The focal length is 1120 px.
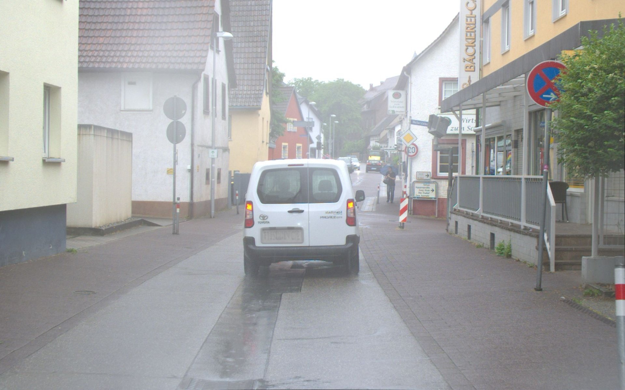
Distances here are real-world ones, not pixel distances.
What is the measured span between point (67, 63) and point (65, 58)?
22 cm

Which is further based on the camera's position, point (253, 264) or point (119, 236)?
point (119, 236)

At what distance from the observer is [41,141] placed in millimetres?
17611

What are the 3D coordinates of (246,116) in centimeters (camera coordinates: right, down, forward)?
(-306, -359, 5380)

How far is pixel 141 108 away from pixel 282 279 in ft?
74.8

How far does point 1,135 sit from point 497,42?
1975 centimetres

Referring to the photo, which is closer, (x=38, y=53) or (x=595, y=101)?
(x=595, y=101)

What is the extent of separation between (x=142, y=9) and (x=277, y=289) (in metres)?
25.3

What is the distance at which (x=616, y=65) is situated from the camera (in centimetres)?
1279

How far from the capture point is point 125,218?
97.6 ft

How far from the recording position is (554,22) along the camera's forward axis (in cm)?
2434

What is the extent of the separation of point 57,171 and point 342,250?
5.31 m

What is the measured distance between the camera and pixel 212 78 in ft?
128

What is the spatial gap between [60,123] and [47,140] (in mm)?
1427

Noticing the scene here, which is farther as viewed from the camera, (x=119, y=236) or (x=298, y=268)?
(x=119, y=236)

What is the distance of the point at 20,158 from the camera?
16.4 m

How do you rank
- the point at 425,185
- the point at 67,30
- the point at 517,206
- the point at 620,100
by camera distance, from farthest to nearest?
the point at 425,185 > the point at 517,206 > the point at 67,30 > the point at 620,100

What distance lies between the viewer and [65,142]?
1939cm

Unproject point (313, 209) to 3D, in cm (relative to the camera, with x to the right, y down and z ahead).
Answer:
(4, 27, 1637)

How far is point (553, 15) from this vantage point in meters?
24.4

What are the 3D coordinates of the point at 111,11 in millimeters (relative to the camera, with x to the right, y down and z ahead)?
(-7086, -6378, 39811)

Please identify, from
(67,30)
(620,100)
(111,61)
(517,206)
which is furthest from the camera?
(111,61)

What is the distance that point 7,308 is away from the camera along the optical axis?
11811mm
